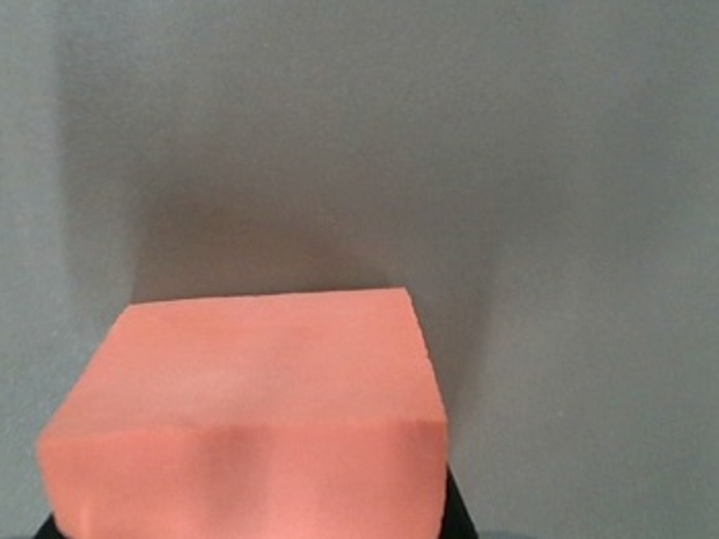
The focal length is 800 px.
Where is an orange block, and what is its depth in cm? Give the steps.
Location: (244, 451)
Opposite edges: (46, 487), (443, 487)
Size in the image = 443 - 46 = 397 px
True size ~ 5.8 cm
Depth = focal length * true size / size in the image = 800 * 5.8 / 397 = 11.7 cm
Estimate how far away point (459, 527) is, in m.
0.12
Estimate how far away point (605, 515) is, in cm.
19.1
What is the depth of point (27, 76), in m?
0.16
